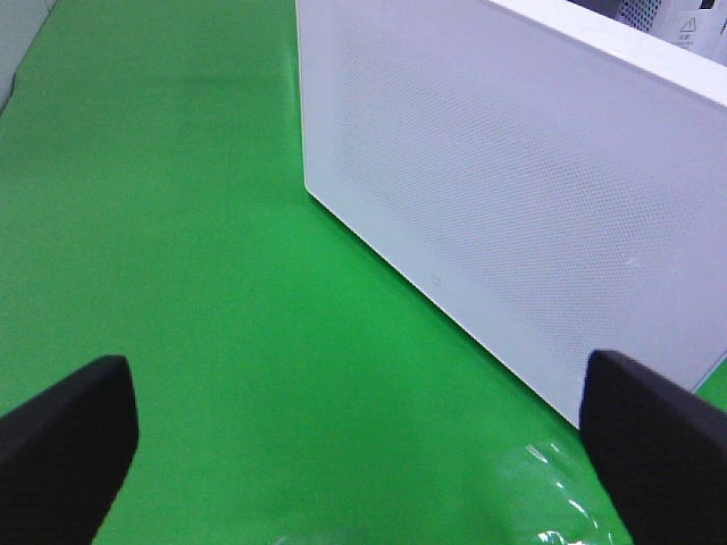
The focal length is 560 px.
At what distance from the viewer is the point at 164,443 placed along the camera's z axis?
368 millimetres

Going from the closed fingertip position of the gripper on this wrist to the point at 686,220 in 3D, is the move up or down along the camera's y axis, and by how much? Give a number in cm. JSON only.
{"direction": "up", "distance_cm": 4.3}

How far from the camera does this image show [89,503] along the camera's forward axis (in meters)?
0.102

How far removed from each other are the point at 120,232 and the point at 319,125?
201 mm

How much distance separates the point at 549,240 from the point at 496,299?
2.96 inches

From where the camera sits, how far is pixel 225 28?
0.736 metres

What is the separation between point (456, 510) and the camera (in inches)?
13.54

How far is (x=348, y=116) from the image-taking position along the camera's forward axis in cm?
40.7

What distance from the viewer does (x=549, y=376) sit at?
1.220ft

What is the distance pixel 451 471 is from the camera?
36.0cm

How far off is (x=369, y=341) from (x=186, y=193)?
0.233 metres

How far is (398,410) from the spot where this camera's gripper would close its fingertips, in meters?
0.279

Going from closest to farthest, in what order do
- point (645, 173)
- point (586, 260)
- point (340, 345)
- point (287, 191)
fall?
point (645, 173), point (586, 260), point (340, 345), point (287, 191)

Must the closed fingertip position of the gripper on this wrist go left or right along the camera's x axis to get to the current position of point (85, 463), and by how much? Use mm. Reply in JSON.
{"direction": "left", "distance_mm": 49}

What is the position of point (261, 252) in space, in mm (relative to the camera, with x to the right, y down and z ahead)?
(-85, 4, 480)

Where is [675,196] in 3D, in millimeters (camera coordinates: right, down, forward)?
(135, -22, 244)

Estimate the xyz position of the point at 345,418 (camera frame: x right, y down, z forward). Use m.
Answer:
(-0.011, 0.116, 0.382)

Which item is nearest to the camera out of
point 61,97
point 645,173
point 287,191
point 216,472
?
point 645,173

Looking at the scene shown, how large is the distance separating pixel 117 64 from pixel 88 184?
21.6 centimetres

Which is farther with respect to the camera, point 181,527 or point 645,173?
point 181,527

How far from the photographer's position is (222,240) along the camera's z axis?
48.8 cm

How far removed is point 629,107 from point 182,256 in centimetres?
36.1

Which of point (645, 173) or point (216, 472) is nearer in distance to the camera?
point (645, 173)

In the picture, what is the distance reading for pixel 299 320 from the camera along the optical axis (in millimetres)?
434

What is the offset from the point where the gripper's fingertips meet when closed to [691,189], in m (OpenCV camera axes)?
(0.137, -0.056, 0.115)

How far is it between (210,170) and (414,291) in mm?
239

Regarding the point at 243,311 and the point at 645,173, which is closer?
the point at 645,173
